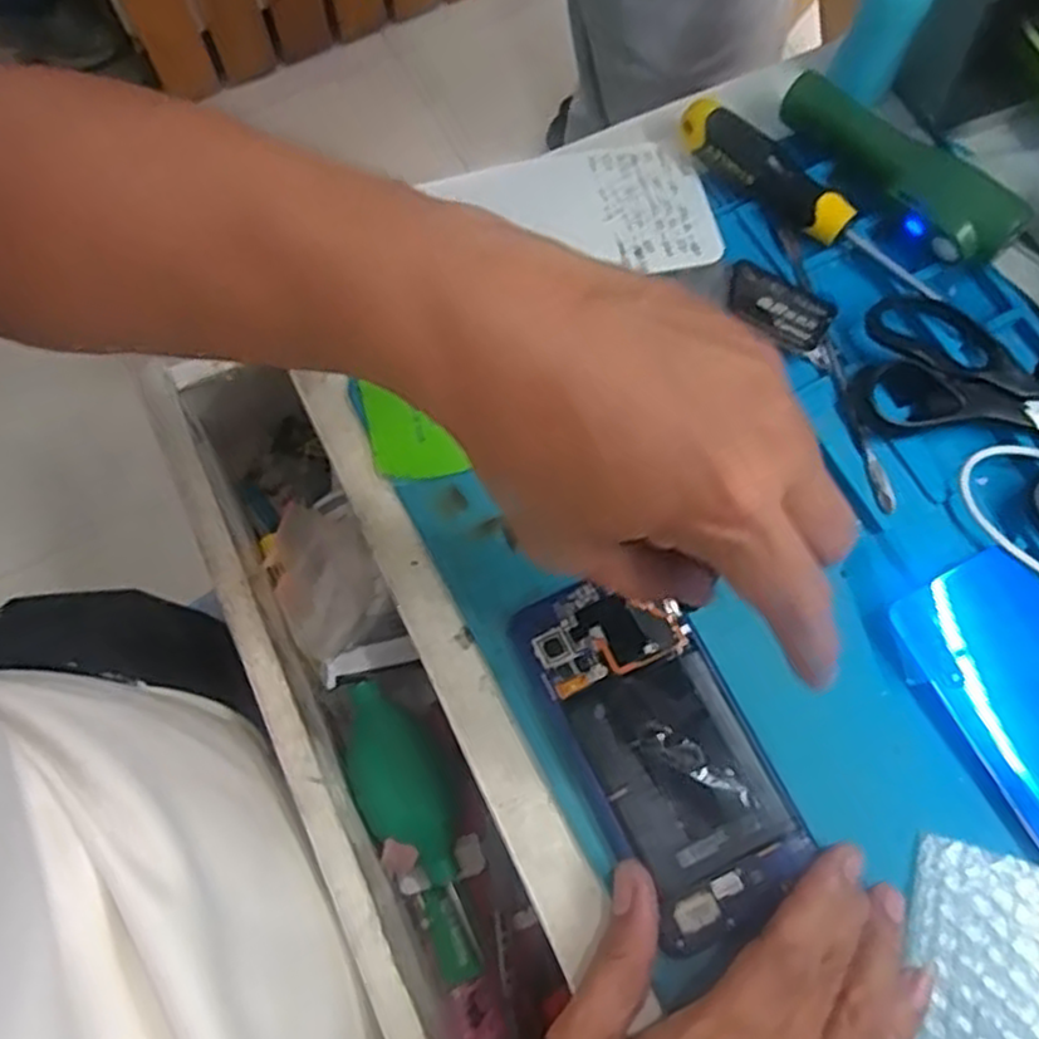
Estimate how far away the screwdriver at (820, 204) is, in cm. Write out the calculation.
Edge pixels: (682, 113), (944, 300)
Physical size across the line of sight: about 16.4 cm
Size in the image = sqrt((944 - 682)^2 + (300 - 113)^2) = 322 px
Focal length: about 870 px
Distance from the camera = focal length * physical size / size in the image = 870 * 16.4 / 322 = 44.3 cm
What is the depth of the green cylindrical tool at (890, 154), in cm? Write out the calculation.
Edge pixels: (787, 90), (1009, 245)
Physical size across the line of sight: about 13.7 cm
Size in the image = sqrt((1009 - 787)^2 + (245 - 90)^2) = 271 px
Distance from the camera = focal length * physical size / size in the image = 870 * 13.7 / 271 = 44.0 cm
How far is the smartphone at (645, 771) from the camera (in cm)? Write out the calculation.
Edge pixels: (572, 586), (748, 938)
Physical size across the line of sight: about 16.5 cm
Size in the image = sqrt((748 - 572)^2 + (938 - 586)^2) = 394 px
Distance from the camera = focal length * physical size / size in the image = 870 * 16.5 / 394 = 36.4 cm
